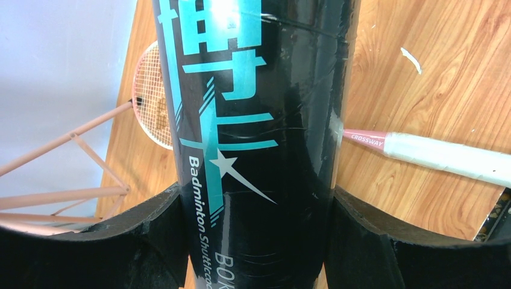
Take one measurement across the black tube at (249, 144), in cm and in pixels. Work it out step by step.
Actual span ~ 5.5 cm
Edge pixels: (174, 144), (339, 144)
Span in pixels = 339 - 174 = 165 px
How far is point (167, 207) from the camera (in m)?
0.092
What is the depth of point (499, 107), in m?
0.216
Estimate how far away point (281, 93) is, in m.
0.069
